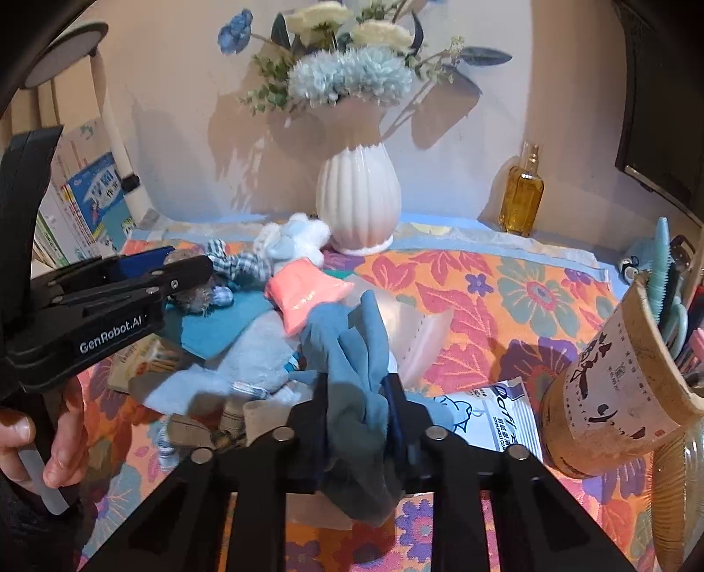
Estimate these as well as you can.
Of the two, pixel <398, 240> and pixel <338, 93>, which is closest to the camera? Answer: pixel <338, 93>
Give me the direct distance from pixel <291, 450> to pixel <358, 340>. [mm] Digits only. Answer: 65
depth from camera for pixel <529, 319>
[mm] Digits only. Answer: 215
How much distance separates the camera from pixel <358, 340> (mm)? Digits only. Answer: 127
